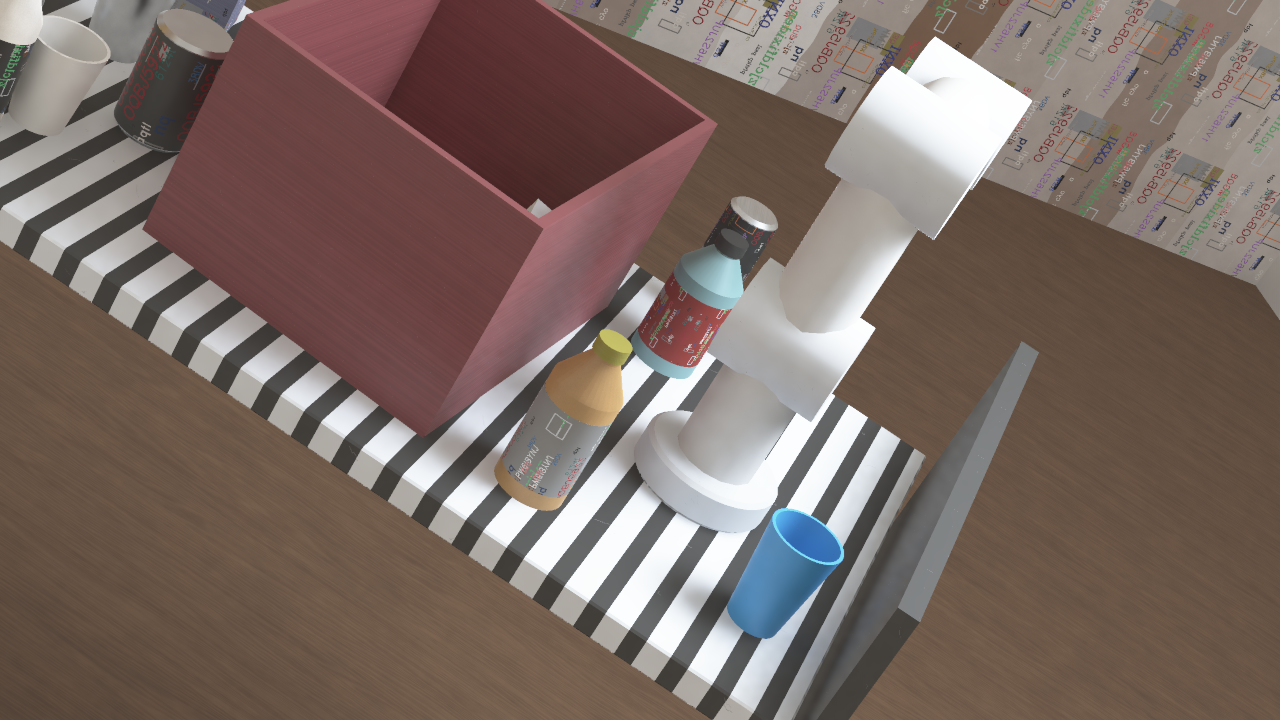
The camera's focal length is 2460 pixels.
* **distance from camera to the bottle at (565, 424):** 1.99 m
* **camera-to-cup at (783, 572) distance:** 2.00 m
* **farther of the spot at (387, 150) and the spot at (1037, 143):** the spot at (1037, 143)
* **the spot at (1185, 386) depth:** 5.28 m
